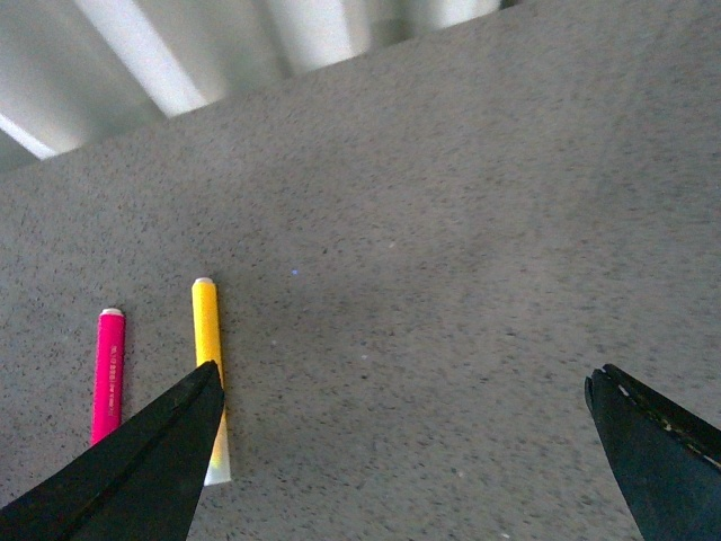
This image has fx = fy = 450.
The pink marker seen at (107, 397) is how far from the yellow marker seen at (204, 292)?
95 mm
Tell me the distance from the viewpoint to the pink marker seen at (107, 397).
302 mm
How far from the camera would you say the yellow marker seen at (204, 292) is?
316 mm
